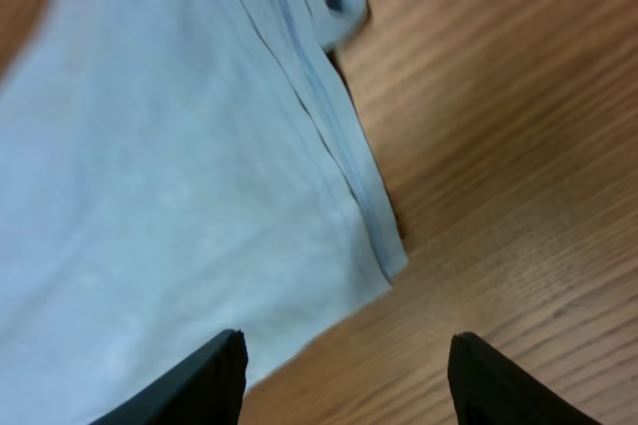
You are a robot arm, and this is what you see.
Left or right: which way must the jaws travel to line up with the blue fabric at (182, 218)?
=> Left.
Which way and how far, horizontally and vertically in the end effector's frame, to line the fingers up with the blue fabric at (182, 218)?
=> Left 9.6 cm, then down 2.5 cm.
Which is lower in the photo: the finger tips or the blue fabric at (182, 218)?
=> The finger tips.
